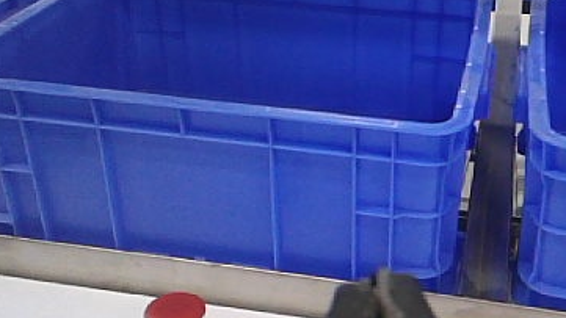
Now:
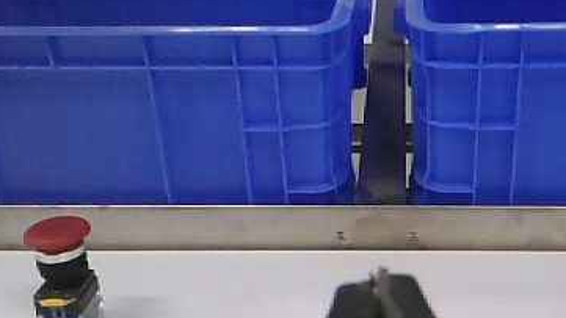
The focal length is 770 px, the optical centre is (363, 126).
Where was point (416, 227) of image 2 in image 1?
out of view
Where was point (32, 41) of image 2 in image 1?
[166, 109]
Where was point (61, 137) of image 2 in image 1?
[183, 196]
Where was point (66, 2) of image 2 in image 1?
[193, 35]
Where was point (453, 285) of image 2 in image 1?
out of view
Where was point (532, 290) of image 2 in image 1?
out of view
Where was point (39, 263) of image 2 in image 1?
out of view
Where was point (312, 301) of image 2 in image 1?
out of view
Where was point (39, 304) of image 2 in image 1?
out of view
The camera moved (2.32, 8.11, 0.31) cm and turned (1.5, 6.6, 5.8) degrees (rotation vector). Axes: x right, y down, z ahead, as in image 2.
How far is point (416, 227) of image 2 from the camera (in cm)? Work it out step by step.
In image 1: out of view, so can't triangulate
Estimated depth ≈ 59.3 cm
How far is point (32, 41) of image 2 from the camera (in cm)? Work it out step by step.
In image 1: (166, 109)
Lens distortion: small
Corrected for the turn = (166, 109) rotated by (-1.5, -6.6, -5.8) degrees = (69, 154)
Shift in y = 154 - 41 = 113 px
Pixels from centre = 154 - 126 = 28 px
Depth = (focal length · move down - pixels from centre · move ahead) / shift = (770 · 8.11 - 28 · 0.31) / 113 = (6244.7 - 8.68) / 113 = 6236.02 / 113 = 55.2 cm
